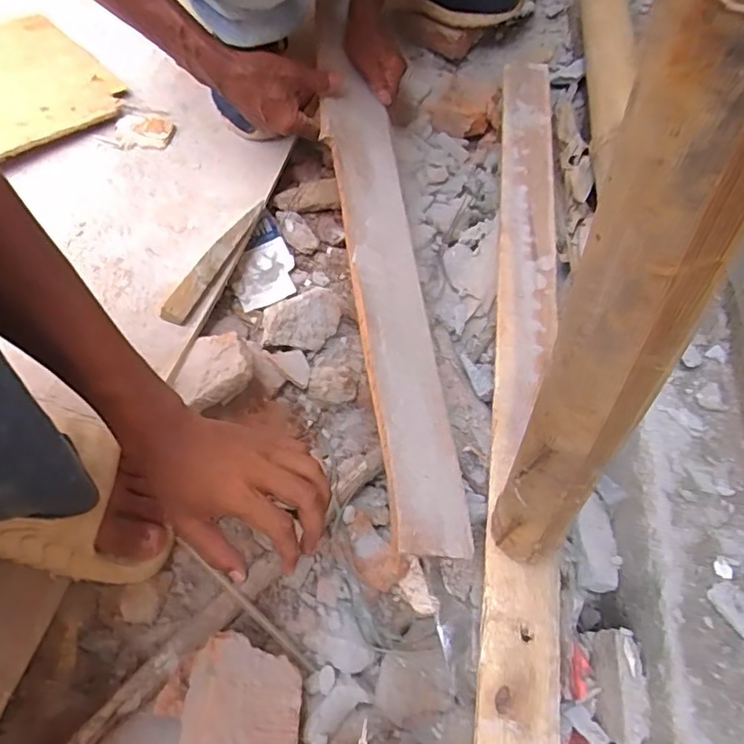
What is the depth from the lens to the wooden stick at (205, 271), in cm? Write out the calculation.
Edge pixels: (261, 201), (174, 324)
Real span across the line of sight ≈ 16.9 cm
Span in pixels = √((261 − 174)² + (324 − 201)²) = 151 px
Focal length ≈ 570 px
Depth = focal length × real span / span in pixels = 570 × 16.9 / 151 = 63.8 cm
